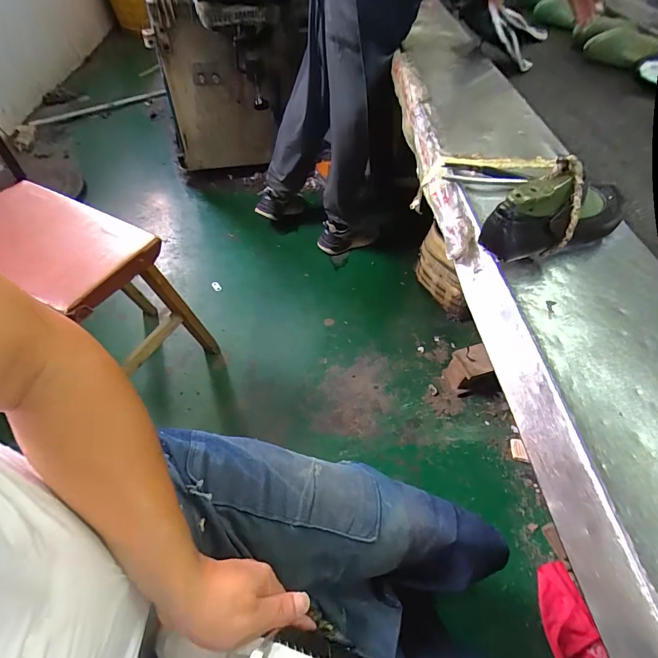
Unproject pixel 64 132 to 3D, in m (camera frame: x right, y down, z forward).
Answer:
(-1.489, -1.106, 2.084)

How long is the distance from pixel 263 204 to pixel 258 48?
0.555m

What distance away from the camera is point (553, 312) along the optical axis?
0.413 m

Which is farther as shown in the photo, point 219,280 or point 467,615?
point 219,280

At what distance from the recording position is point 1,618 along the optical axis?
199 mm

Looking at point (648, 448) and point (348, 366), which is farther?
point (348, 366)

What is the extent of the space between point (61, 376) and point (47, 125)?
255.0 centimetres

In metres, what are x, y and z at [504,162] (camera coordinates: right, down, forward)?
(0.297, -0.280, 0.622)

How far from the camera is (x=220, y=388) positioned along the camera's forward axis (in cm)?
110.5

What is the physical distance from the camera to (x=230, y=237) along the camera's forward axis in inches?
58.11

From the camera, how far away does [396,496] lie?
0.460 metres

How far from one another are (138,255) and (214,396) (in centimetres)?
50.7

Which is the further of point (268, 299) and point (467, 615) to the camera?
point (268, 299)

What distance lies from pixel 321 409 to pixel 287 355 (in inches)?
8.59

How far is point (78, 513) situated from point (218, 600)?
136 mm

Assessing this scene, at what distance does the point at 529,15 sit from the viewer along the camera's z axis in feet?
5.133

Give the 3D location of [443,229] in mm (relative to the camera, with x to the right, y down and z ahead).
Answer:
(171, -148, 549)

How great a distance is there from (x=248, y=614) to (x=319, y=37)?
4.556ft

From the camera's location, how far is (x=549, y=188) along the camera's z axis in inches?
16.55

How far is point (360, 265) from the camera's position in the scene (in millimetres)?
1450

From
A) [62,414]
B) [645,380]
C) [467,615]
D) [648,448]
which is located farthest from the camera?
[467,615]

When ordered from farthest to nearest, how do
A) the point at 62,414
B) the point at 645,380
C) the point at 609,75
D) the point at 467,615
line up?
the point at 609,75 → the point at 467,615 → the point at 645,380 → the point at 62,414

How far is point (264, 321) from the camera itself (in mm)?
1275
